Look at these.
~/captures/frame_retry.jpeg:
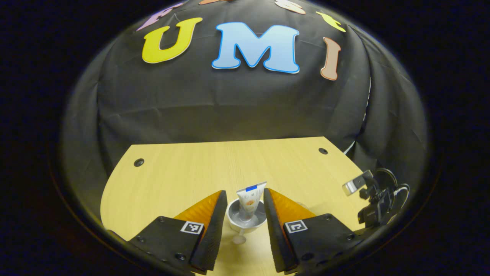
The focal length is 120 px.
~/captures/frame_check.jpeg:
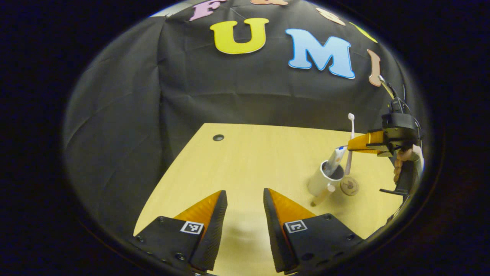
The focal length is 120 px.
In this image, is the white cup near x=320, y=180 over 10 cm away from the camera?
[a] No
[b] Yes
b
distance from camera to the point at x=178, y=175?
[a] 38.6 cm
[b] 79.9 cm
a
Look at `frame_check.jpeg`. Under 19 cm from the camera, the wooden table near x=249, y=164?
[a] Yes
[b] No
b
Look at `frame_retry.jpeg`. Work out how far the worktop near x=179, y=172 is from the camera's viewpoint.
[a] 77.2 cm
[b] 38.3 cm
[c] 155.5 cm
b
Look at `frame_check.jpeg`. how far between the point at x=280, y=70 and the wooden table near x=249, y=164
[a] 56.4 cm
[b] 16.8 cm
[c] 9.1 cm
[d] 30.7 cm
a
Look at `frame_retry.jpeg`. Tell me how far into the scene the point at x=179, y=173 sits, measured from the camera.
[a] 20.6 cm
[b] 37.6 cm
b
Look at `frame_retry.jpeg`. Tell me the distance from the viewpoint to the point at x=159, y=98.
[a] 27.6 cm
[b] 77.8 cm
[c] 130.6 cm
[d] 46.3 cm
d
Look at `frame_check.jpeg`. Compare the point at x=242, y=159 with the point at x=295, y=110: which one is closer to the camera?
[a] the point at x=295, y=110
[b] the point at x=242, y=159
b
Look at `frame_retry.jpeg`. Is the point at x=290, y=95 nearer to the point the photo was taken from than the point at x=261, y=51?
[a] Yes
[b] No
b
